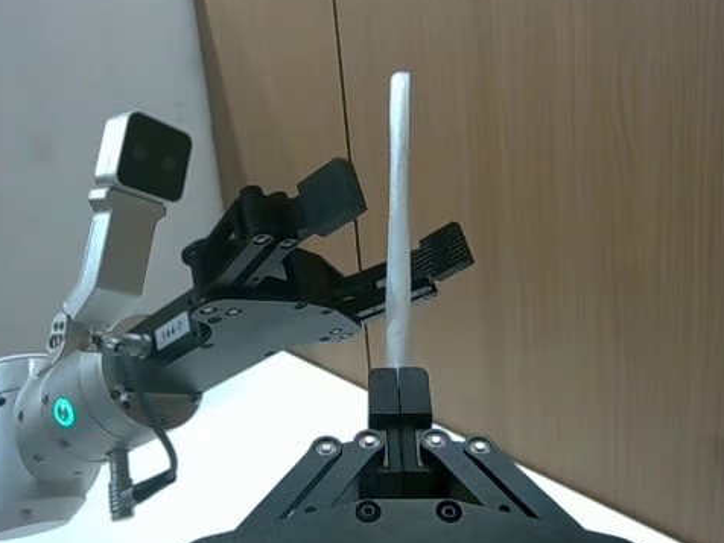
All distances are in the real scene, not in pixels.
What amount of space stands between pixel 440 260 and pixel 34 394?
20.3 centimetres

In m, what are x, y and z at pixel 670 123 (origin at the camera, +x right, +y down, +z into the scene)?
(0.209, -0.100, 0.400)

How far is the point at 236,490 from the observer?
599 millimetres

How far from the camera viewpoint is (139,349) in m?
0.24

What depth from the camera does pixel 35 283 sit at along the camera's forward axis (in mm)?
842

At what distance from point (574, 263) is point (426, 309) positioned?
199 mm

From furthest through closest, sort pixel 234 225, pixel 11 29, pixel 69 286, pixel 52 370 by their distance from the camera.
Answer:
pixel 69 286 > pixel 11 29 > pixel 52 370 > pixel 234 225

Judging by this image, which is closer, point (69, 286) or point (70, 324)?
point (70, 324)

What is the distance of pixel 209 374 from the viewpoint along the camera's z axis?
262 mm

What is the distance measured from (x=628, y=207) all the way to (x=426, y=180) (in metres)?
0.21

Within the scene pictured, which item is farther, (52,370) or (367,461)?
(52,370)

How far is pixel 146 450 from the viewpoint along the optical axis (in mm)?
684

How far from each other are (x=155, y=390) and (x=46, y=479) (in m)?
0.09

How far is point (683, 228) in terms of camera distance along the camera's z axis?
0.41m

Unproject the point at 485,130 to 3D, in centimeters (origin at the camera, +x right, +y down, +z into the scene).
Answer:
(11.0, -12.6, 52.6)

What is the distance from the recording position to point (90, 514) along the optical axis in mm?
586

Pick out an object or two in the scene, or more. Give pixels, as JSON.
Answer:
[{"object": "straw", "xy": [397, 215]}]

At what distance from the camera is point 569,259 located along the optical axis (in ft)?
1.61
